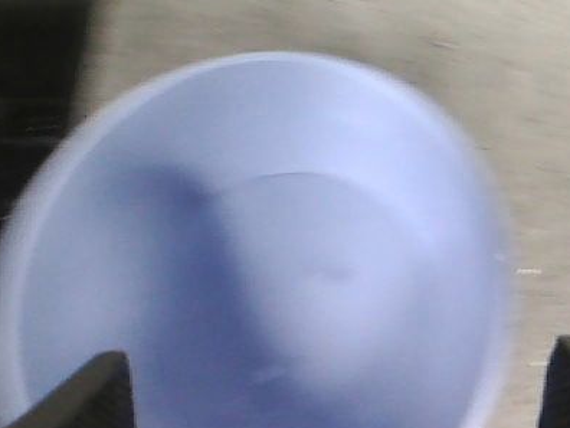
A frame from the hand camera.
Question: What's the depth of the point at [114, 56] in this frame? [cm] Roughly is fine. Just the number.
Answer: 32

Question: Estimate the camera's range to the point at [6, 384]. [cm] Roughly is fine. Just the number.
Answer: 21

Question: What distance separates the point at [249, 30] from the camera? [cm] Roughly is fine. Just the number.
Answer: 31

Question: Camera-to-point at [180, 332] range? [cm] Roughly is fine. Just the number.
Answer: 26

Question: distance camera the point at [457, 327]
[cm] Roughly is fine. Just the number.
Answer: 22

